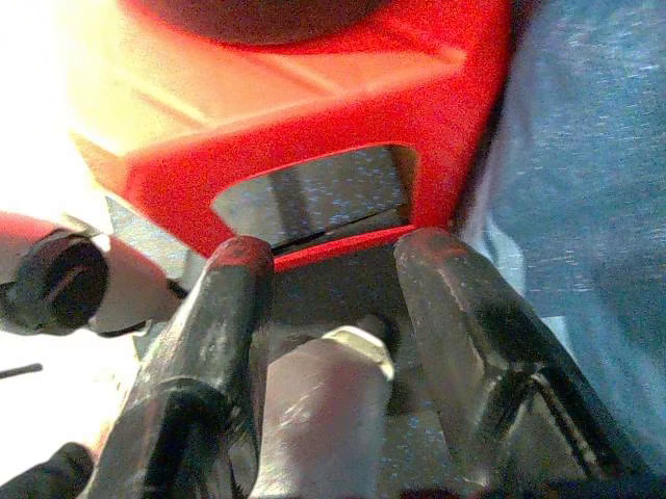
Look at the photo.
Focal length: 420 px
Q: The spot at (511, 401) — depth? Tell me briefly.
A: Estimated at 0.060m.
Q: I'd like the distance from the camera to the spot at (369, 141). Tell me briefly.
A: Looks like 0.287m.
Q: what depth is the spot at (91, 414) at
Tell me briefly.
A: I'd estimate 0.722m.
Q: How much distance separates the camera from the spot at (383, 356)? Tell me briefly.
A: I'd say 0.322m.
Q: Calculate the distance from the spot at (369, 141) to the spot at (91, 414). Tell me briefly.
A: Estimated: 0.719m.
Q: Need to know how much deeper the spot at (272, 77) is than the spot at (659, 394). Tell me briefly.
A: By about 0.088m.
